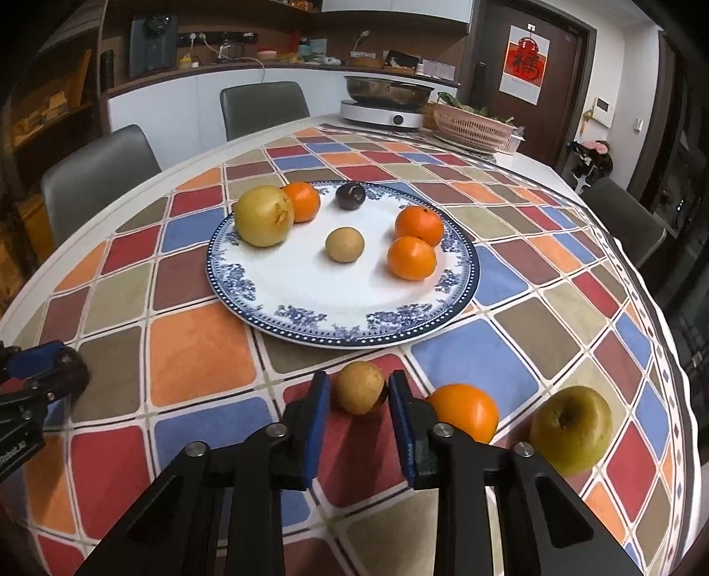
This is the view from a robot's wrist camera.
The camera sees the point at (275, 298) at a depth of 6.5 inches.
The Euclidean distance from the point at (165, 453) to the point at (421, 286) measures 7.5 inches.
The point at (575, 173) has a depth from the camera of 53.8 inches.
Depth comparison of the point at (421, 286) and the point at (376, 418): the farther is the point at (421, 286).
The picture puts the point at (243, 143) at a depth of 18.0 inches.
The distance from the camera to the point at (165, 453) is 3.8 inches.
